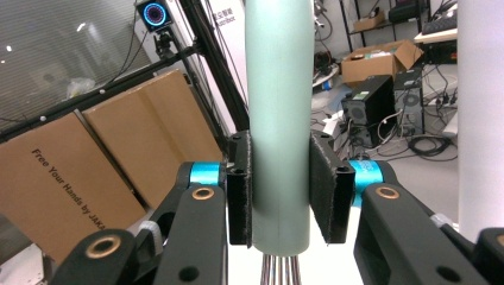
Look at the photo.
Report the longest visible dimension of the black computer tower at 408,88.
About 41.4 centimetres
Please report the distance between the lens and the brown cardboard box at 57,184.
About 170.2 centimetres
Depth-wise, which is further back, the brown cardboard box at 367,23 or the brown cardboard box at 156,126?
The brown cardboard box at 367,23
